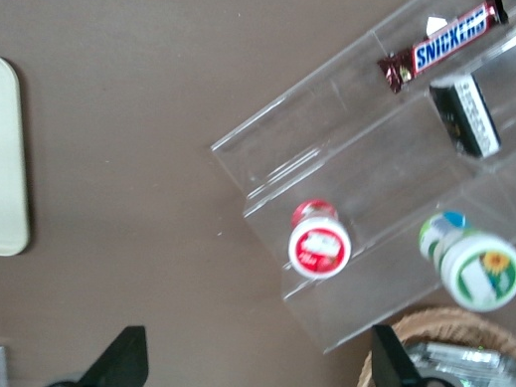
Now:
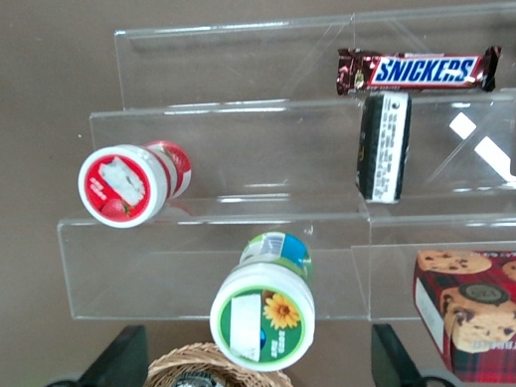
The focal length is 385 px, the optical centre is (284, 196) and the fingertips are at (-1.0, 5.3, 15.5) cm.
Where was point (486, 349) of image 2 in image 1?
out of view
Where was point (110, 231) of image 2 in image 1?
[321, 282]
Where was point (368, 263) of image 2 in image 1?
[506, 199]
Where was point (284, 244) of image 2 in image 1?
[449, 220]
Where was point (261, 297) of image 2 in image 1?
[478, 260]
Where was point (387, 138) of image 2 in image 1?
[472, 111]
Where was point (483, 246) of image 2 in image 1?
out of view
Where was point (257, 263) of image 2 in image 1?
[457, 242]
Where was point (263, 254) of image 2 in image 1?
[447, 234]
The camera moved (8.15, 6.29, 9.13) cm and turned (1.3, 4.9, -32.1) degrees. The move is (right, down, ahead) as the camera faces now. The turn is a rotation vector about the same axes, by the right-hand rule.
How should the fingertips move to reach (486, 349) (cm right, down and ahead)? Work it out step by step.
In image 1: out of view, so can't triangulate
Depth ~ 19.1 cm
Right of the camera = (x - centre x) * depth / focal length = (486 - 284) * 19.1 / 385 = 10.0 cm
Down from the camera = (y - centre y) * depth / focal length = (349 - 196) * 19.1 / 385 = 7.6 cm
From the fingertips = (right, down, depth) - fingertips = (10.0, 7.6, 19.1) - (-1.0, 5.3, 15.5) = (11.0, 2.3, 3.6) cm
Would closing now pinch that exact spot? no
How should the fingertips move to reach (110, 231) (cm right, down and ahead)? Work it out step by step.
In image 1: (321, 282)
Lens distortion: small
Corrected for the turn = (321, 282) rotated by (-1.3, -4.9, 32.1) degrees = (236, 288)
Shift in x = 236 - 110 = 126 px
Pixels from centre = 236 - 284 = -48 px
Depth = (focal length * move right - pixels from centre * move ahead) / shift = (385 * 8.15 - (-48) * 9.13) / 126 = (3137.75 - (-438.24)) / 126 = 3575.99 / 126 = 28.4 cm
Right of the camera ~ -13.0 cm
Down from the camera ~ 2.6 cm
From the fingertips = (right, down, depth) - fingertips = (-13.0, 2.6, 28.4) - (-1.0, 5.3, 15.5) = (-12.0, -2.7, 12.9) cm
Would closing now pinch that exact spot? no
